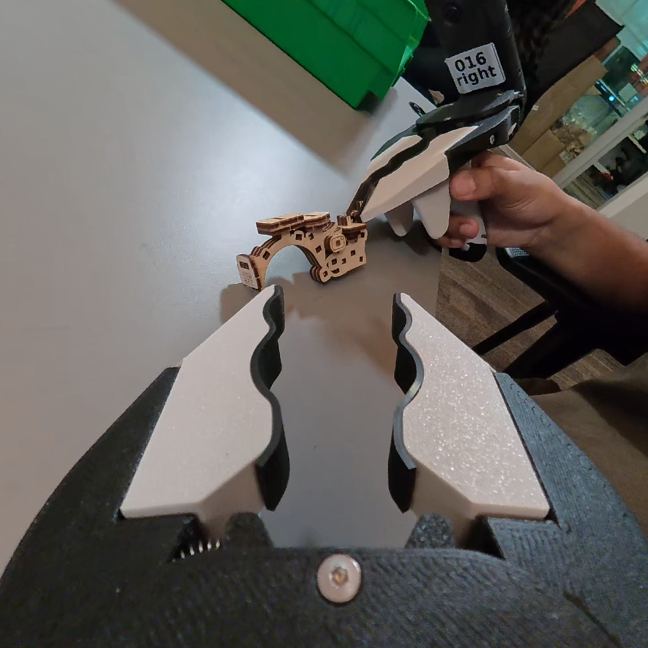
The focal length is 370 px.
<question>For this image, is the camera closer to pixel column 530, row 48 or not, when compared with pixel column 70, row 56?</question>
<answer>No</answer>
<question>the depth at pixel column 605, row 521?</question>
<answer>The photo places pixel column 605, row 521 at a depth of 6 cm.</answer>
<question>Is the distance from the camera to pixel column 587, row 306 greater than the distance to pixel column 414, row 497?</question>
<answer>Yes</answer>
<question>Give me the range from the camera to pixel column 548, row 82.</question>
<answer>From the lens, pixel column 548, row 82 is about 183 cm away.</answer>
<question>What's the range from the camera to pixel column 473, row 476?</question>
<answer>The range from the camera to pixel column 473, row 476 is 7 cm.</answer>
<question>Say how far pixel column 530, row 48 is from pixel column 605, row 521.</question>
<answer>A straight line from pixel column 530, row 48 to pixel column 605, row 521 would be 216 cm long.</answer>
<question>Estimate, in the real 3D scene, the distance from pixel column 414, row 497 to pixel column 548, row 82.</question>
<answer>The real-world distance between pixel column 414, row 497 and pixel column 548, row 82 is approximately 245 cm.</answer>
